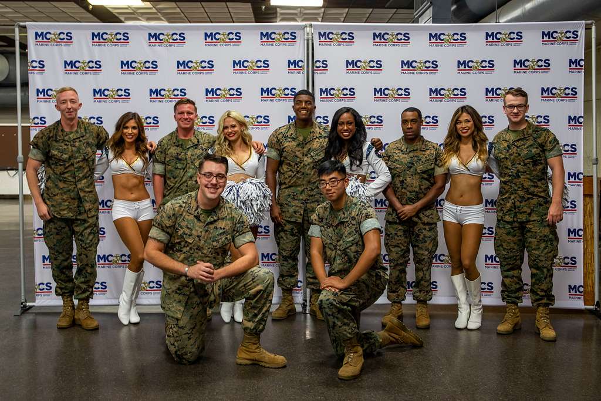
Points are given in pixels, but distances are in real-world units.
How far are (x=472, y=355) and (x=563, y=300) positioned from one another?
1643mm

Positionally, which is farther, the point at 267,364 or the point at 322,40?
the point at 322,40

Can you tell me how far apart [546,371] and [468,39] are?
9.19 feet

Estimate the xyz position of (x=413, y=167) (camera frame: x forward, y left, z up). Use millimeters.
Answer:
(4445, -859, 250)

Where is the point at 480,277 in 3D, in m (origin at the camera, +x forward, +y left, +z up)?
(4.91, -1.52, -0.65)

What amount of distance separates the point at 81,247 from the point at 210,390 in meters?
1.86

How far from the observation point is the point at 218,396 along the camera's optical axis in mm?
3057

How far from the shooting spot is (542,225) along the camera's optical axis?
4.19m

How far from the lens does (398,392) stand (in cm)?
311

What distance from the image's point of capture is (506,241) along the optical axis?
4289mm

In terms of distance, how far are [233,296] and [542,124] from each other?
3.06 meters

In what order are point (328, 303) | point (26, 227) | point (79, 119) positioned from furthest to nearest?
point (26, 227), point (79, 119), point (328, 303)

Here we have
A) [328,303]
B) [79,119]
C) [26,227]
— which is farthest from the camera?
[26,227]

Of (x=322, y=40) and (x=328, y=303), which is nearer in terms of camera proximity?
(x=328, y=303)

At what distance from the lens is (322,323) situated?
179 inches

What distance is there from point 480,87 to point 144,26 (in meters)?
2.88

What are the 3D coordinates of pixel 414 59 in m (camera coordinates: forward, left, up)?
(4.98, -0.97, 1.20)

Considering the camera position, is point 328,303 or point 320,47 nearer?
point 328,303

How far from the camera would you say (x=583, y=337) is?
4195 millimetres

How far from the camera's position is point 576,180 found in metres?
4.88

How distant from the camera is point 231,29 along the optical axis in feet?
16.3

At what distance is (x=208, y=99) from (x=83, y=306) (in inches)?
77.2

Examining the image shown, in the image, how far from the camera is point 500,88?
4.96 metres
